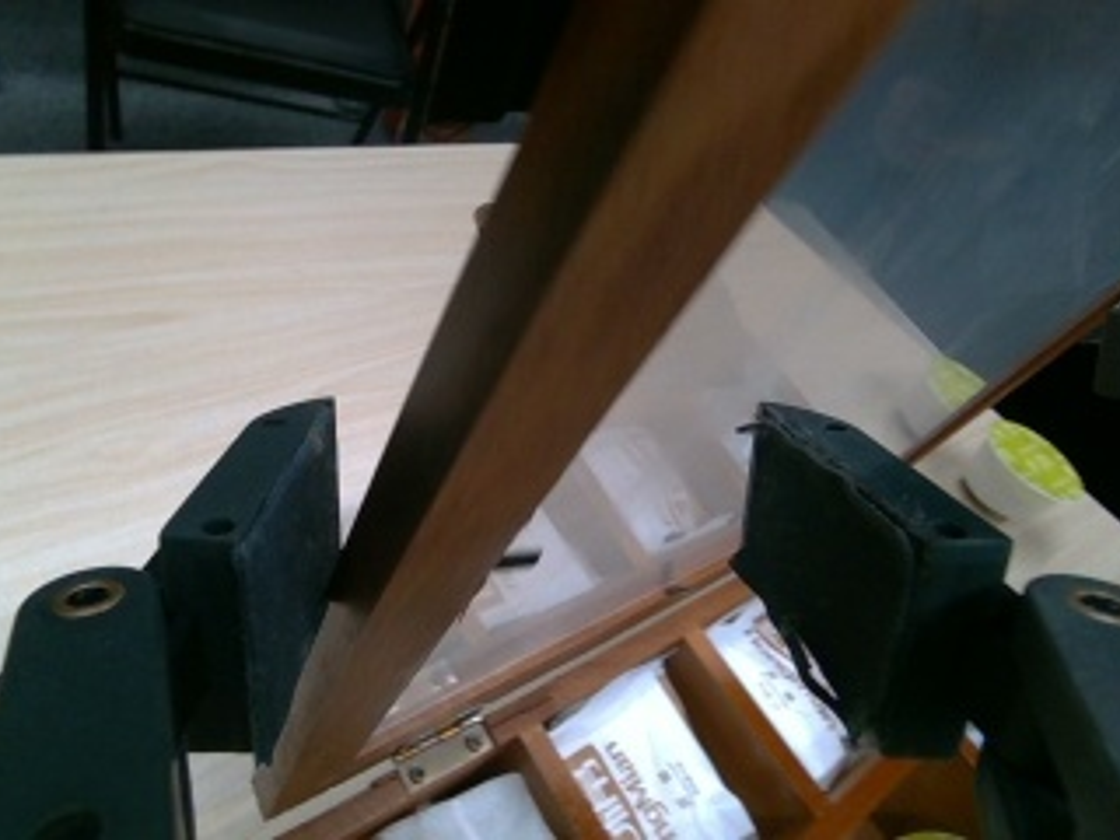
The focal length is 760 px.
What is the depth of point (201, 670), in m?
0.069
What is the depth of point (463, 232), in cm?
41.9
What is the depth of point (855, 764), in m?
0.223
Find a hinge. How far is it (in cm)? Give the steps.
Location: (435, 757)
Edges: (399, 775), (485, 730)
Apparent size = √((485 - 399)² + (775 - 730)²) = 97 px
Real size ≈ 2.3 cm
Depth = focal length × real size / apparent size = 760 × 2.3 / 97 = 18.0 cm
